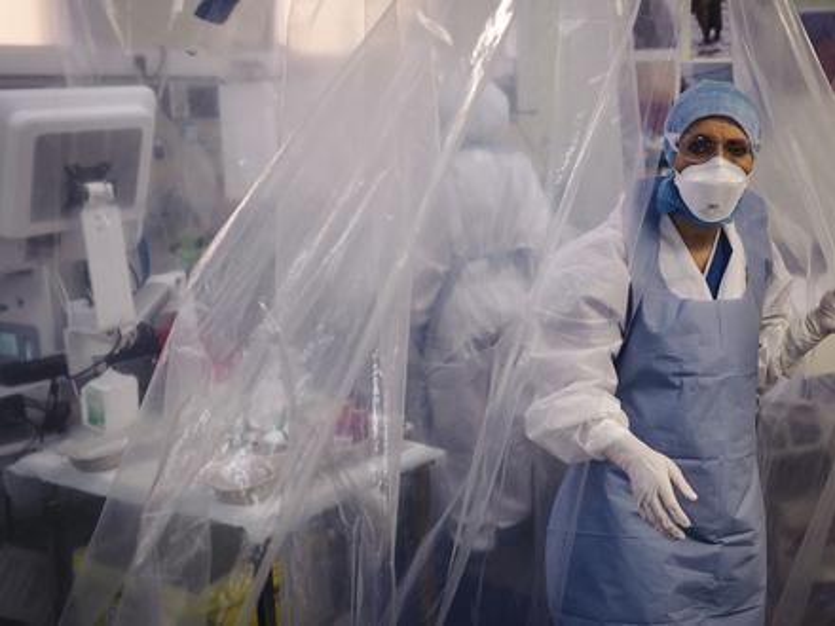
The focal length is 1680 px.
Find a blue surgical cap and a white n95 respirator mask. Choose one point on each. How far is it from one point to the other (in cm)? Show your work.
Blue surgical cap: at (710, 109), depth: about 327.5 cm
White n95 respirator mask: at (712, 188), depth: about 327.5 cm
Gap across the image: about 15.5 cm
Depth gap = 327.5 - 327.5 = 0.0 cm
Total distance = sqrt(gap across the image^2 + depth gap^2) = sqrt(15.5^2 + 0.0^2) = 15.5 cm
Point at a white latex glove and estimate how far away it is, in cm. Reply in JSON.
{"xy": [653, 484], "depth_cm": 316.4}
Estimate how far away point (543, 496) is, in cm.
351.5
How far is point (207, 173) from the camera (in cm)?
498.6
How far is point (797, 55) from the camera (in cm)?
339.6
